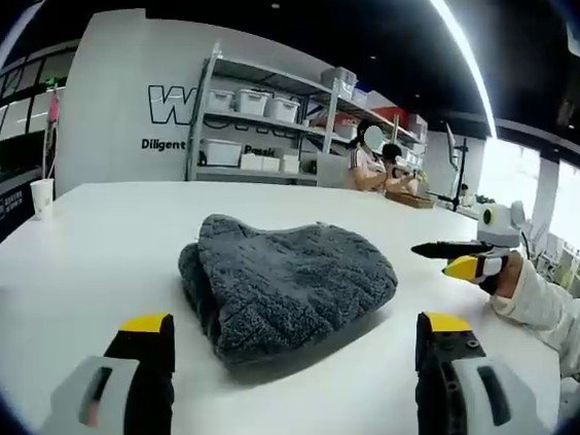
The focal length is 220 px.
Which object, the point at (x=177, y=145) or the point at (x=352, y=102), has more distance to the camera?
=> point at (x=352, y=102)
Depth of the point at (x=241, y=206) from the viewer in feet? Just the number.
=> 1.9
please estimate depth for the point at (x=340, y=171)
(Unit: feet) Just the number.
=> 5.7
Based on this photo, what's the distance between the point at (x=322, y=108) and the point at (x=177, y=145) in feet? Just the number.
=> 7.2
